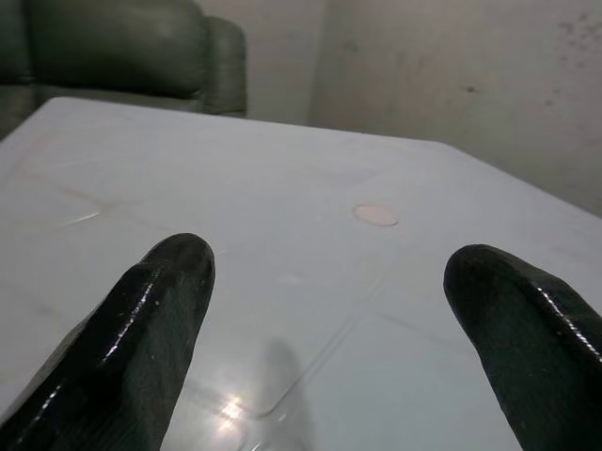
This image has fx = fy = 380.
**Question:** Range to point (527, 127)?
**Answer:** 84.6 centimeters

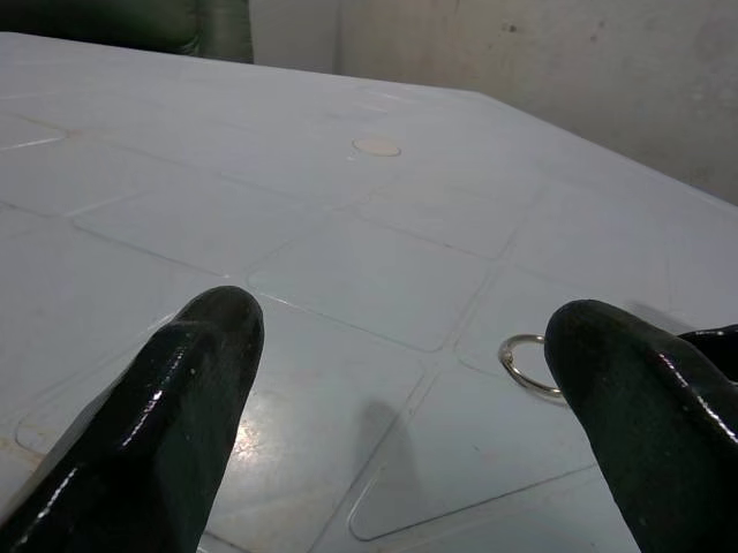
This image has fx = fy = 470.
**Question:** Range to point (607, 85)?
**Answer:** 85.8 centimeters

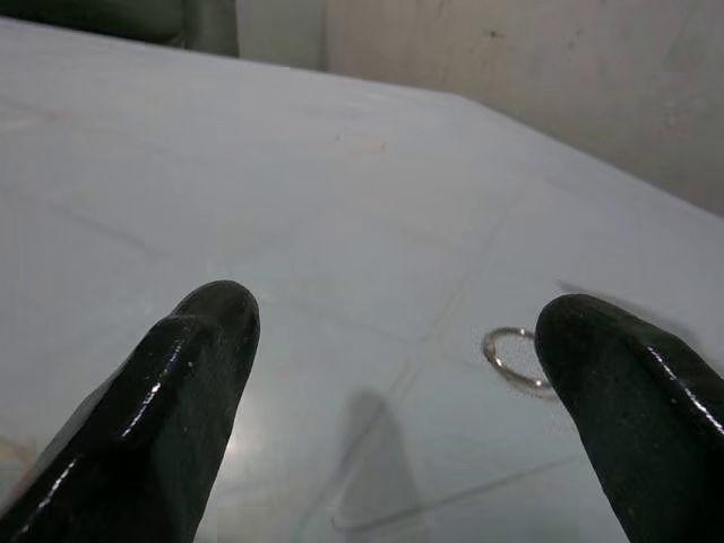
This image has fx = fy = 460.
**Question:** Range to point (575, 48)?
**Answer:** 87.2 centimeters

